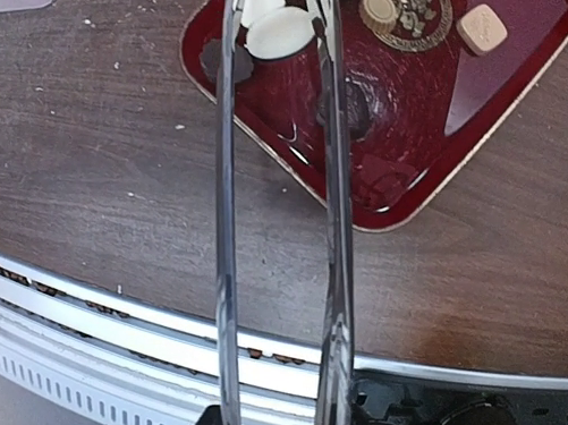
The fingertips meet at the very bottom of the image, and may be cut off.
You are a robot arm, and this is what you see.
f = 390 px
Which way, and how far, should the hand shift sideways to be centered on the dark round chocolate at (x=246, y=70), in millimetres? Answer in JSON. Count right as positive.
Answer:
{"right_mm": -19}
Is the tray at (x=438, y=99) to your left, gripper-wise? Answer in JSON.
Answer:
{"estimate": false}
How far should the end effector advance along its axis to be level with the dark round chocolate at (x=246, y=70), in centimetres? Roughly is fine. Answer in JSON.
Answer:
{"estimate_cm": 15}
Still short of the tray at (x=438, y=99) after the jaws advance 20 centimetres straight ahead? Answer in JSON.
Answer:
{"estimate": false}
